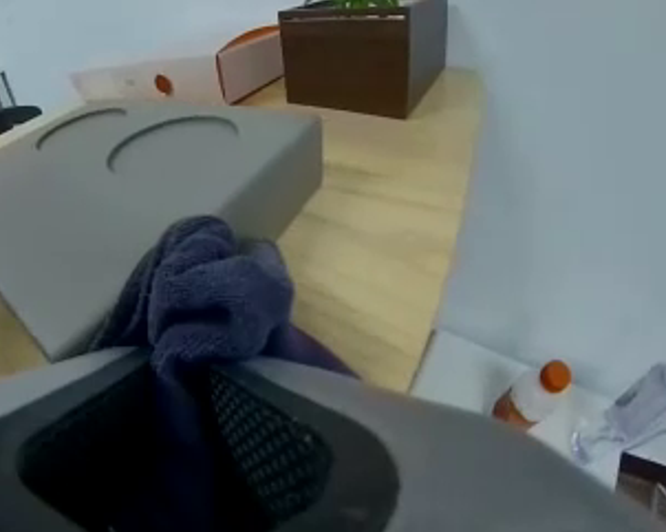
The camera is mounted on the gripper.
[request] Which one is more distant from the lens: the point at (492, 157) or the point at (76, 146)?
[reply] the point at (492, 157)
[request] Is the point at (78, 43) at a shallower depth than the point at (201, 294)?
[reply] no
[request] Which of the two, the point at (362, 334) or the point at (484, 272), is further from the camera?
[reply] the point at (484, 272)
